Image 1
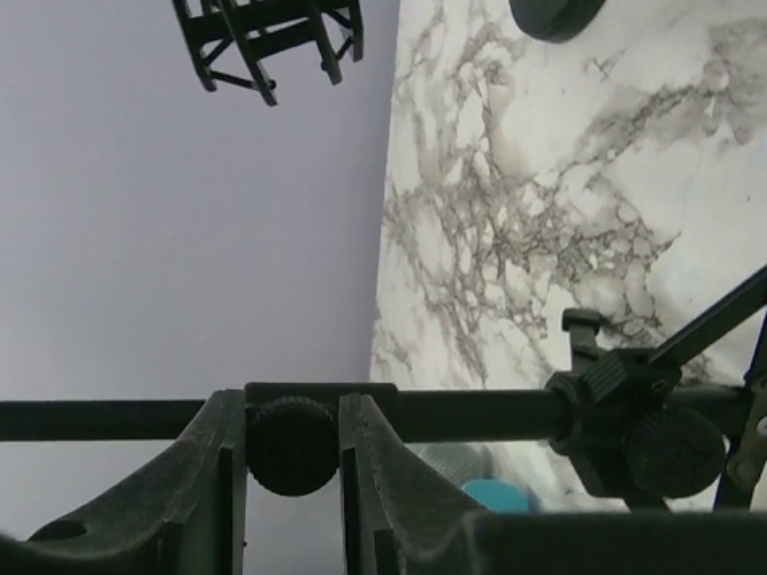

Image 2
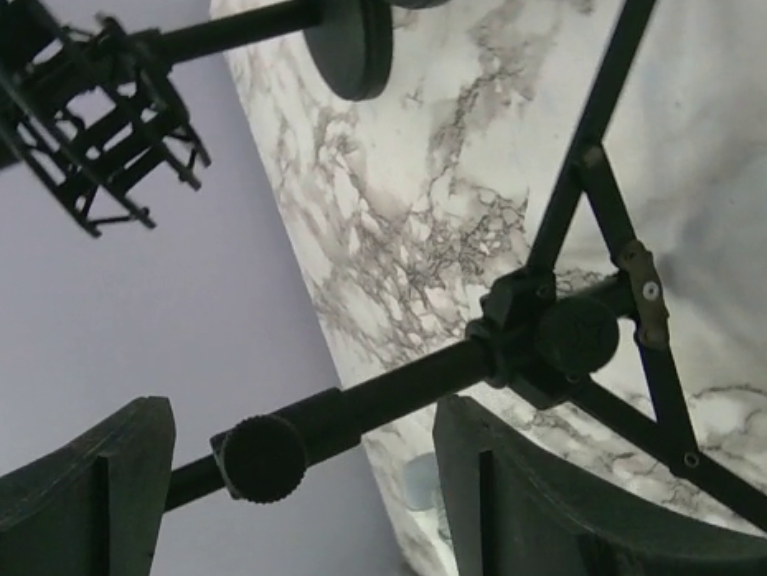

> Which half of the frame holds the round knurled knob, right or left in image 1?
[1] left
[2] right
2
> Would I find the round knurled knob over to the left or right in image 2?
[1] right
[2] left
2
